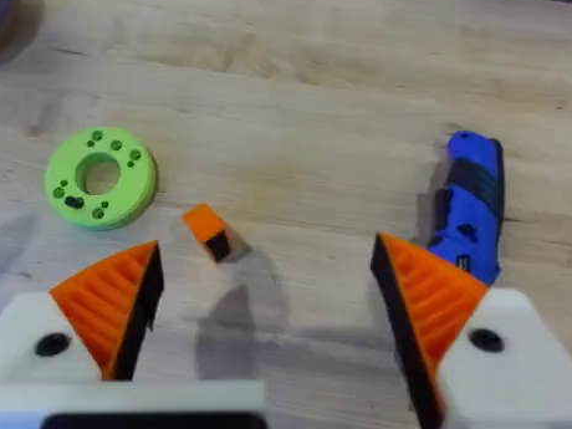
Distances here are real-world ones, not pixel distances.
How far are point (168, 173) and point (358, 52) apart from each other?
211 mm

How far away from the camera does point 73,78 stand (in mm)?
411

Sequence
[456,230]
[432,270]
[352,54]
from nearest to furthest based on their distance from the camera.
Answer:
[432,270], [456,230], [352,54]

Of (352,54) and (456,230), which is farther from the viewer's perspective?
(352,54)

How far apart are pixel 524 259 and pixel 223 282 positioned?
9.86 inches

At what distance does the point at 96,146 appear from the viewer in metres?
0.375

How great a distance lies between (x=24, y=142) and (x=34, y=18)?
0.430ft

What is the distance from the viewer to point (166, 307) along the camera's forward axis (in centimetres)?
36.5

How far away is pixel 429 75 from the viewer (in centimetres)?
42.8

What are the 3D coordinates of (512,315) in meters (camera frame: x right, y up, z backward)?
(0.062, -0.028, -0.129)

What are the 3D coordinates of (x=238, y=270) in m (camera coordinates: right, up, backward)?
(-0.040, -0.046, -0.375)

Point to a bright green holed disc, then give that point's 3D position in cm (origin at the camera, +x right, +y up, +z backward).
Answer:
(101, 178), at (-16.0, 3.1, -38.6)

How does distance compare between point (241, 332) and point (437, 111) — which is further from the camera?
point (437, 111)

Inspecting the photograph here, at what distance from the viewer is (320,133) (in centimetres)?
40.9

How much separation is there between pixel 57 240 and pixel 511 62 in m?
0.440

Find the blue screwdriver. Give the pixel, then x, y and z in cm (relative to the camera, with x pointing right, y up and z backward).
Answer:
(471, 209), at (14.3, 0.4, -36.0)

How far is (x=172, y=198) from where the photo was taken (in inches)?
15.25

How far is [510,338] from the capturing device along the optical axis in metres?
0.120

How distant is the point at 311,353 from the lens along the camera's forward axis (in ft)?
1.187
